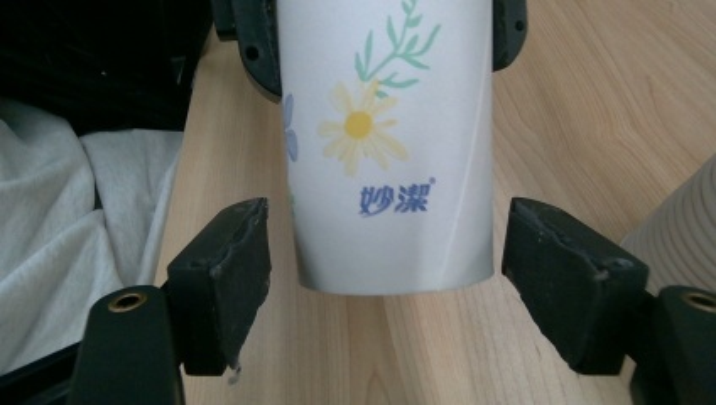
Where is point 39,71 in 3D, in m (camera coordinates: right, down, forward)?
(-0.215, -0.090, 0.248)

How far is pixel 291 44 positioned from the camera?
0.090m

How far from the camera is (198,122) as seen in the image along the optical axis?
29.5 cm

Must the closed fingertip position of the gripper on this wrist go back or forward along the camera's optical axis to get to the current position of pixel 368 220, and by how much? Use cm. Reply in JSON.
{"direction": "back", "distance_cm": 2.3}

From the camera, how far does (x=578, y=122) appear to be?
24.7cm

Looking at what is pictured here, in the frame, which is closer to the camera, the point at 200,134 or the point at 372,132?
the point at 372,132

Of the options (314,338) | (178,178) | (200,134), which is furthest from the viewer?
(200,134)

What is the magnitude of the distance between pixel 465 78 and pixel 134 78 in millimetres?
306

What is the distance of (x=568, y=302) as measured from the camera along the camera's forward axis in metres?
0.074

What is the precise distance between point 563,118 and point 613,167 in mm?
47

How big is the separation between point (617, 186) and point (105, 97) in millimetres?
367

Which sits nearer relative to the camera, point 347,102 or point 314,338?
point 347,102

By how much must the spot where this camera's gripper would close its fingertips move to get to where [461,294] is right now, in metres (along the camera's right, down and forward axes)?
(0.047, 0.040, 0.083)

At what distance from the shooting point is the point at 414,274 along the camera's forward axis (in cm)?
9.1

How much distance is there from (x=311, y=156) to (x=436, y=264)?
4.1cm

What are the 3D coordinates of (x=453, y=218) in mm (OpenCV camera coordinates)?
(24, 4, 90)

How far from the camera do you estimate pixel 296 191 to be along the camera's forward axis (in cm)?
9.7

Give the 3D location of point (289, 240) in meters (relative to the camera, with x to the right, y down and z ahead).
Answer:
(-0.041, 0.023, 0.226)

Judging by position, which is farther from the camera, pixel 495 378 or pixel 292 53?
pixel 495 378

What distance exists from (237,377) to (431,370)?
99 mm

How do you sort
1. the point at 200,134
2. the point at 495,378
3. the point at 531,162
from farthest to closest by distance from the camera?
the point at 200,134
the point at 531,162
the point at 495,378

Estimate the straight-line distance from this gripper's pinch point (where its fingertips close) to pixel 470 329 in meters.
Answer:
0.104

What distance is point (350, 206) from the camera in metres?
0.090

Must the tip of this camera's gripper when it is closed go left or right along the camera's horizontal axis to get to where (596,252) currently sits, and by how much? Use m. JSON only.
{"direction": "right", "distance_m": 0.037}

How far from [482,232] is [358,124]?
0.139 feet

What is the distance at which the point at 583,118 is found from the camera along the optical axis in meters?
0.248

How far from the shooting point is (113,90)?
11.28 inches
